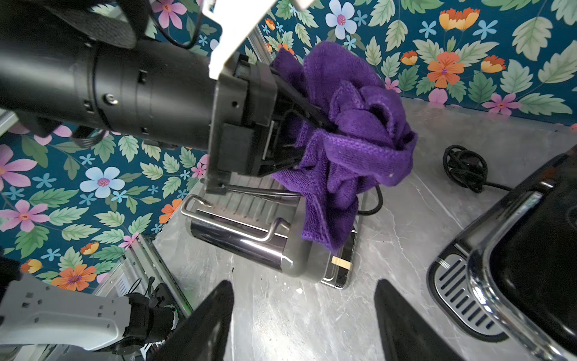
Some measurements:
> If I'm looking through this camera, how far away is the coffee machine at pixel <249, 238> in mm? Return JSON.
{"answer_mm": 209}
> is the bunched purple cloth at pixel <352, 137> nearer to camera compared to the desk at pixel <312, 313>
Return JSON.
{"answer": true}
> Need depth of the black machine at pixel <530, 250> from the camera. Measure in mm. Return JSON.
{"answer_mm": 156}
